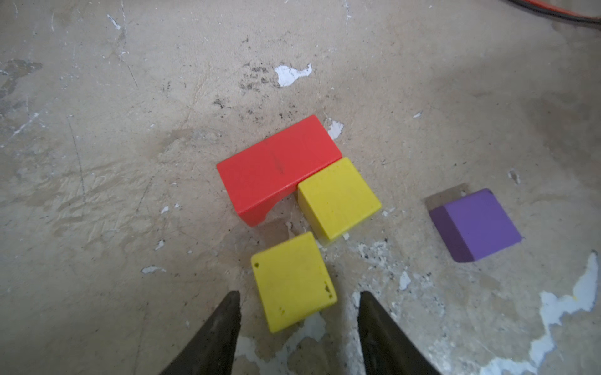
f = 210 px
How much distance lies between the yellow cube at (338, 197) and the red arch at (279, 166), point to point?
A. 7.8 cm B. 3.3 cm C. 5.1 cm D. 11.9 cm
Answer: B.
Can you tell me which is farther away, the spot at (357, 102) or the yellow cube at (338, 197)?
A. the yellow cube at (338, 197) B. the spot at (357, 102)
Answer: B.
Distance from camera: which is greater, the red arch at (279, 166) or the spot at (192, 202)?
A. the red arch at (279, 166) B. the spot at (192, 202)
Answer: B.
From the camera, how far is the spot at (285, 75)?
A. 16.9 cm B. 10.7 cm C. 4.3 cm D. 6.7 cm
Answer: A.
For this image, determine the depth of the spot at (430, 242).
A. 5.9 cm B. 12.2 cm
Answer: B.
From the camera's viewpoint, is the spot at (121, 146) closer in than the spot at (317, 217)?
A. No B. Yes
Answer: A.
